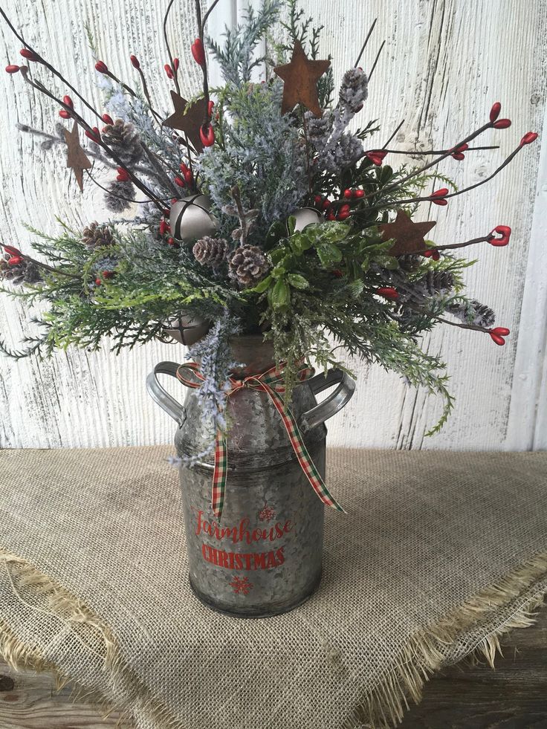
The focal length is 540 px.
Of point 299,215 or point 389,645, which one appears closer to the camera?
point 299,215

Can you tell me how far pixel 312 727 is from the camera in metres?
0.69

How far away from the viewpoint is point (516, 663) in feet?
2.55

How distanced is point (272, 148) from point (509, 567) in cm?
75

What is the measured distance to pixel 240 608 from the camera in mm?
791

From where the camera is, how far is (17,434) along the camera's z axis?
1.36 m

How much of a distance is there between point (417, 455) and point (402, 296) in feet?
2.35

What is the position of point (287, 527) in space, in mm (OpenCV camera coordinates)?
(19, 229, 757)

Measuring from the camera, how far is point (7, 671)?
0.76 metres

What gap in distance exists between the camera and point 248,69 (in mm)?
656

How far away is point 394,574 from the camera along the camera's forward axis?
876mm

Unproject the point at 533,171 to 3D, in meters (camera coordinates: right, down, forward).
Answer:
(0.53, -0.39, 1.11)

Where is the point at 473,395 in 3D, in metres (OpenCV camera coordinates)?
(0.47, 0.07, 1.28)

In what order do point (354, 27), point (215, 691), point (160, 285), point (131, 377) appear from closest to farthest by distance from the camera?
1. point (160, 285)
2. point (215, 691)
3. point (354, 27)
4. point (131, 377)

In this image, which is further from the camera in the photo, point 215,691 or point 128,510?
point 128,510

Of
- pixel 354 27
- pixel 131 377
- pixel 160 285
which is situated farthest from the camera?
pixel 131 377

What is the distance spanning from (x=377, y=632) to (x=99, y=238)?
648 millimetres

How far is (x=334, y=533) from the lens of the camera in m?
0.99

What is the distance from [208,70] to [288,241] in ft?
2.26

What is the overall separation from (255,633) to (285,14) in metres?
1.09

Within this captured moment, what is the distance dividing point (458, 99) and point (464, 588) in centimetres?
90

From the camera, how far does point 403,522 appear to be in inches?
40.0

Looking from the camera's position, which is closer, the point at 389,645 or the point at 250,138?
the point at 250,138
